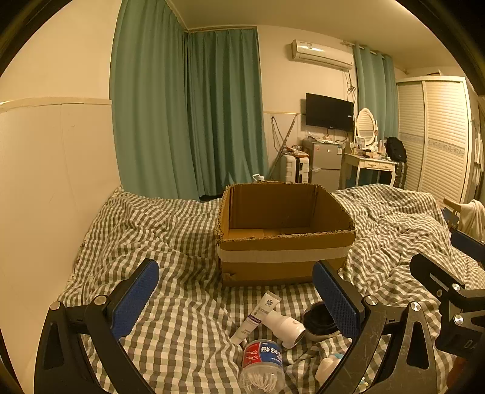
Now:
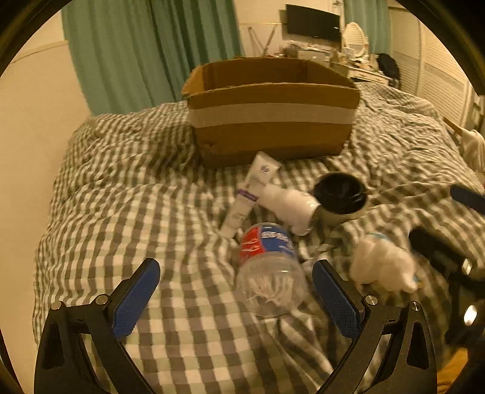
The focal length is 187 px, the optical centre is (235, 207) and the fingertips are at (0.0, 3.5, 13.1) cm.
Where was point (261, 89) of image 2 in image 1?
[276, 240]
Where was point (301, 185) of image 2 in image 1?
[296, 310]
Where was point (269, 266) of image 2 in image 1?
[262, 370]
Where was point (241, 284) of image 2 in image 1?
[243, 377]
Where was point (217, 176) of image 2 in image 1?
[232, 293]
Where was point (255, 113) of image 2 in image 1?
[269, 256]
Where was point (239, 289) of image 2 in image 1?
[241, 380]
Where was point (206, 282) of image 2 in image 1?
[221, 375]
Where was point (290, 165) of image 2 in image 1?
[291, 291]
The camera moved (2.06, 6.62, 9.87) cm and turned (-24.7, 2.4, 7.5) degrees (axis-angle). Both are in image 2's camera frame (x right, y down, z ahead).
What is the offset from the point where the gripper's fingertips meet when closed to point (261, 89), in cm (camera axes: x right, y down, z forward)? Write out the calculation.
Match in image 1: (276, 240)
Lens distortion: too large to triangulate
Estimated depth ≈ 20.1 cm
Right of the camera ≈ 3.4 cm
Down from the camera ≈ -14.9 cm
From the fingertips = (right, down, depth) − fingertips = (3.4, -14.9, 20.1) − (0.0, 3.5, 13.1) = (3.4, -18.4, 7.0) cm
Would closing now pinch that exact spot? no
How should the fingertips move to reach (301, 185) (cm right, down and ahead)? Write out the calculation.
Match in image 1: (296, 310)
Lens distortion: too large to triangulate
Estimated depth ≈ 26.2 cm
Right of the camera ≈ 9.8 cm
Down from the camera ≈ -3.2 cm
From the fingertips = (right, down, depth) − fingertips = (9.8, -3.2, 26.2) − (0.0, 3.5, 13.1) = (9.8, -6.7, 13.1) cm
Would closing now pinch that exact spot? no
